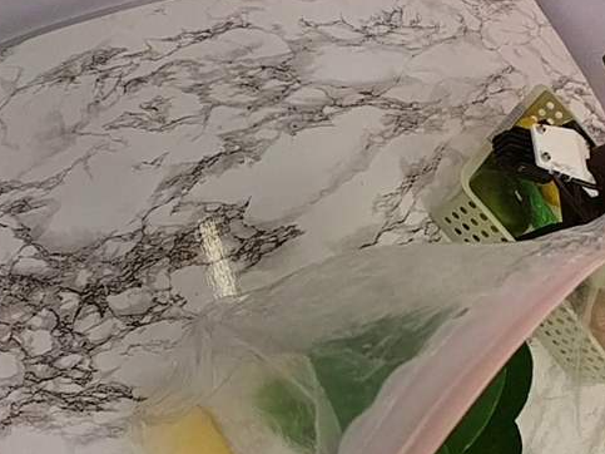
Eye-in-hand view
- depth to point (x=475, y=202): 34.1 centimetres
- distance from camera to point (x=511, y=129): 28.5 centimetres
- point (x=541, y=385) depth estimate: 38.6 centimetres
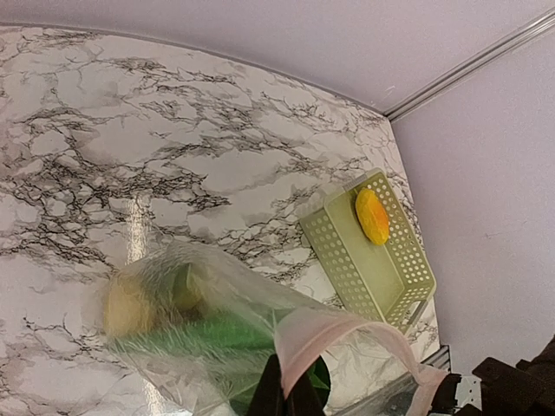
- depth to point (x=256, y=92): 55.7 centimetres
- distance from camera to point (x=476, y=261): 65.0 centimetres
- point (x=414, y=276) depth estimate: 60.3 centimetres
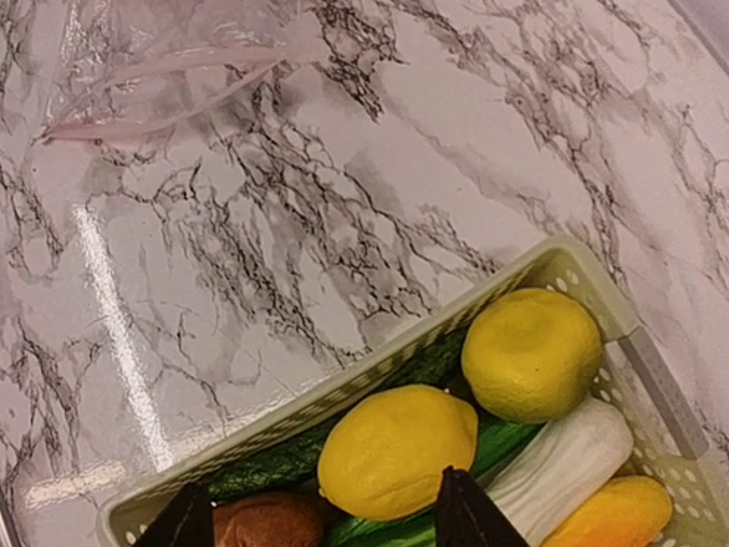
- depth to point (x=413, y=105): 35.9 centimetres
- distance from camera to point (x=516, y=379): 23.2 centimetres
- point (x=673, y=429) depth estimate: 22.7 centimetres
